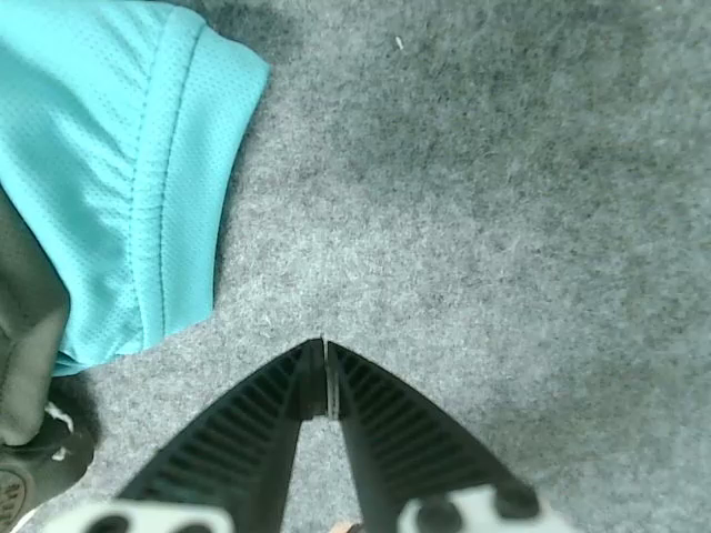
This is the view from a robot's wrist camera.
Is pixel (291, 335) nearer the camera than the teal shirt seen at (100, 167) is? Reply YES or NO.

NO

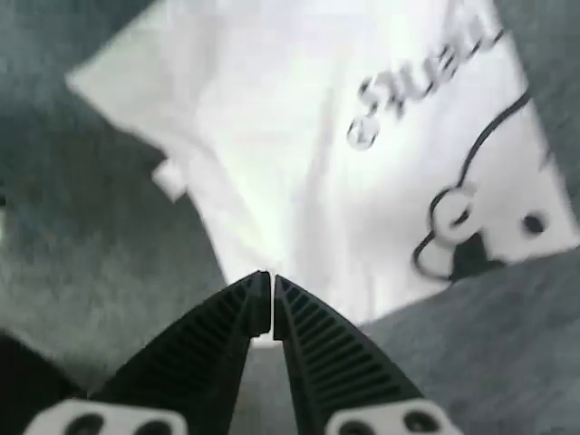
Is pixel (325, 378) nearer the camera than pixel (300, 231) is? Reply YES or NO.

YES

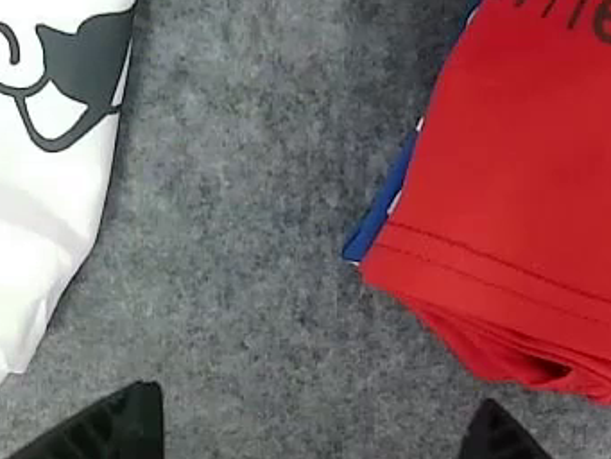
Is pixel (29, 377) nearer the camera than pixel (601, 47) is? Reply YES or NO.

NO

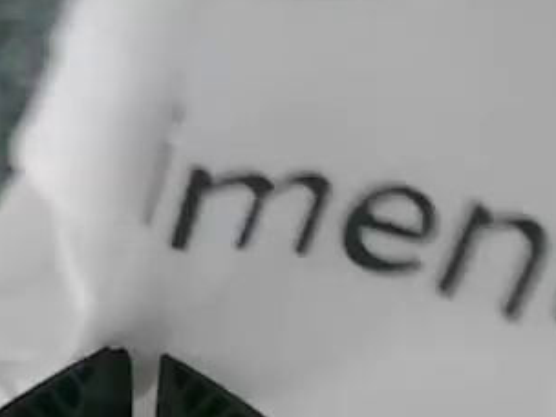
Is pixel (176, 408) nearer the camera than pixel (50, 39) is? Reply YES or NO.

YES

